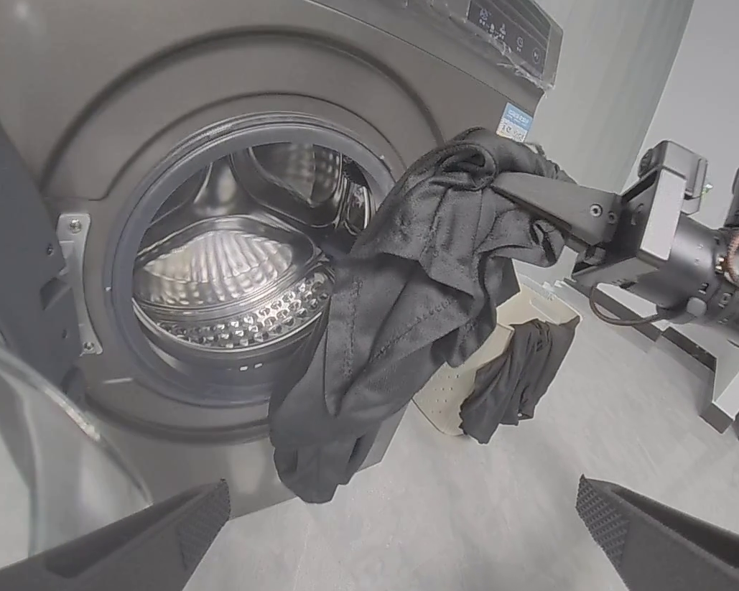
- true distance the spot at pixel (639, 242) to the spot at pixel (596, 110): 1808 mm
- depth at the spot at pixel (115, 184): 249 mm
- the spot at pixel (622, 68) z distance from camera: 1392 mm
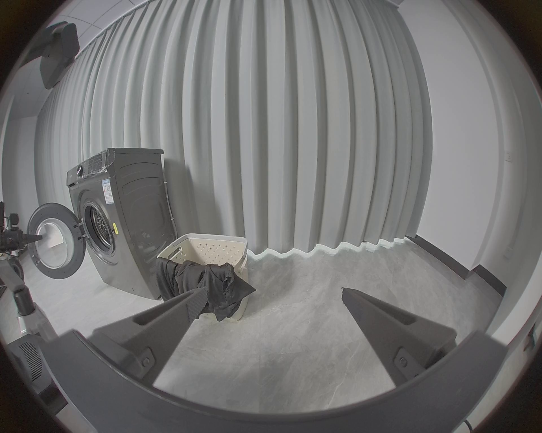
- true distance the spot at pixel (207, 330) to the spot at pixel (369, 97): 1706 mm
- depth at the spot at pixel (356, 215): 1084 mm
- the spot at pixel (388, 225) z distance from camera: 1111 mm
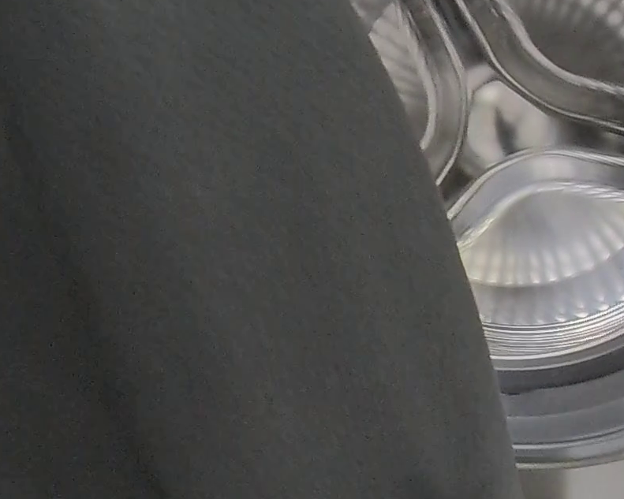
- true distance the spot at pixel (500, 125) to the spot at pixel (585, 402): 315 mm
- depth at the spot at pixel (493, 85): 405 mm
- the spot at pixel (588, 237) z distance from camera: 406 mm
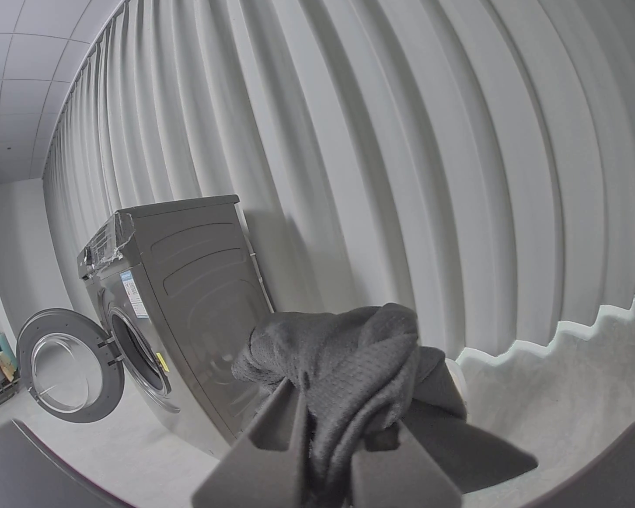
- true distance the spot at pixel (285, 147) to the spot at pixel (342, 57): 377 mm
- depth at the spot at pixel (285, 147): 755 mm
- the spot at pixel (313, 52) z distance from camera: 614 mm
